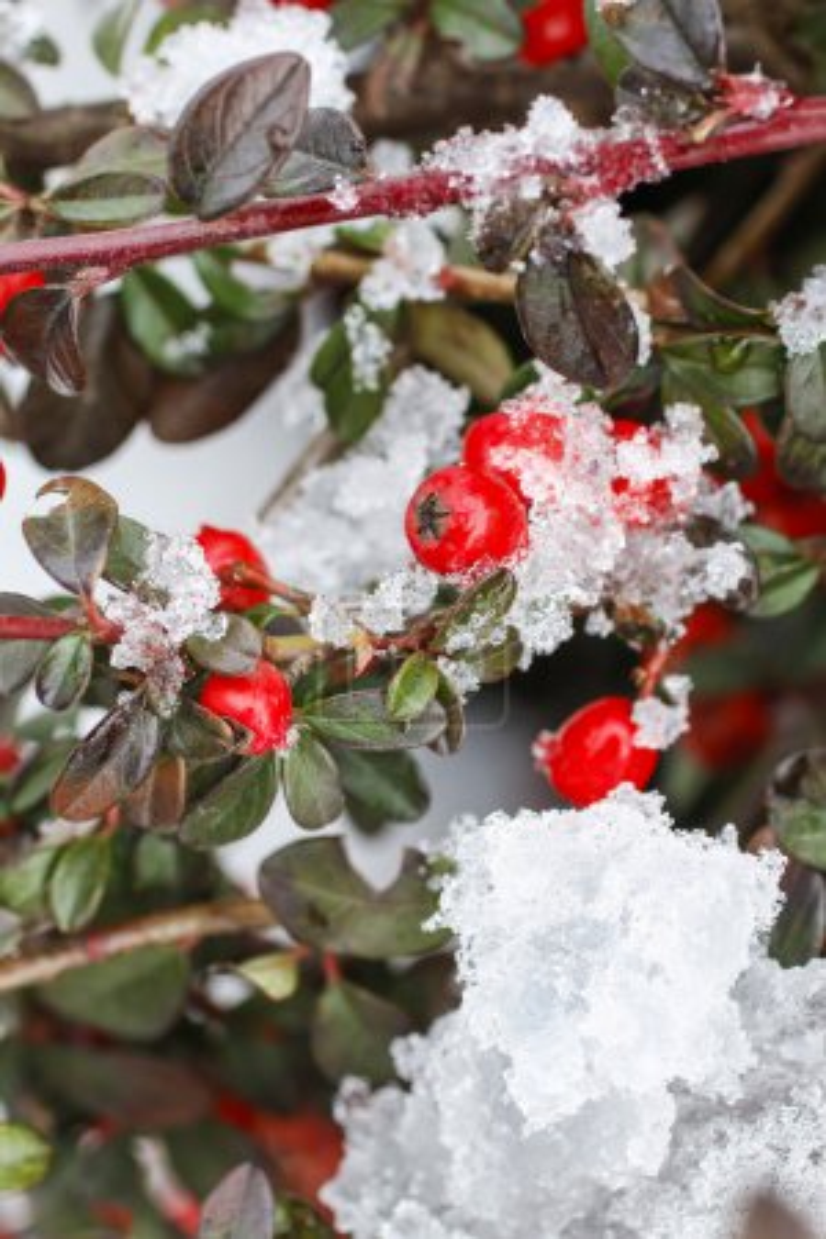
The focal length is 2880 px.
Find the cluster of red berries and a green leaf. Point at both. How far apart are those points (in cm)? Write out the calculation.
Cluster of red berries: at (505, 491), depth ≈ 16.1 cm
Green leaf: at (348, 901), depth ≈ 18.6 cm
Offset across the image ≈ 2.7 cm
Depth offset = 18.6 - 16.1 = 2.5 cm
Straight-line distance = sqrt(offset across the image^2 + depth offset^2) = sqrt(2.7^2 + 2.5^2) = 3.7 cm
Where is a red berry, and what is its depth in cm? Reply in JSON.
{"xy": [466, 521], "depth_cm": 15.9}
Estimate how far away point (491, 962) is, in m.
0.164
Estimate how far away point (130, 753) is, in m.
0.160
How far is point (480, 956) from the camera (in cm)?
16.6
